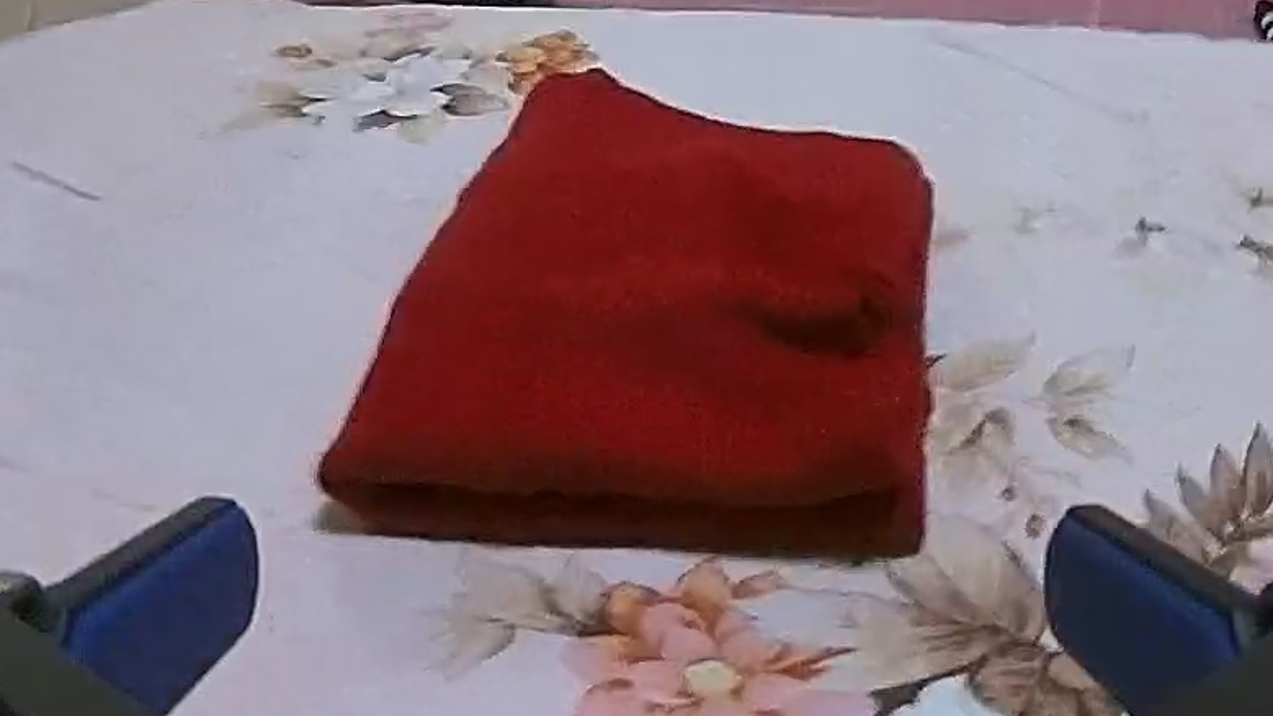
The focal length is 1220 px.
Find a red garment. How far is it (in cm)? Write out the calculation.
Pixel: (659, 329)
Edge pixels: (397, 301), (922, 324)
Apparent size = sqrt((922 - 397)^2 + (324 - 301)^2) = 526 px
Actual size: about 20.7 cm
Depth = focal length * actual size / apparent size = 1220 * 20.7 / 526 = 48.0 cm
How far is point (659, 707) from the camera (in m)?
0.351
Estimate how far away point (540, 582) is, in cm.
40.0
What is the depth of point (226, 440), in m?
0.492
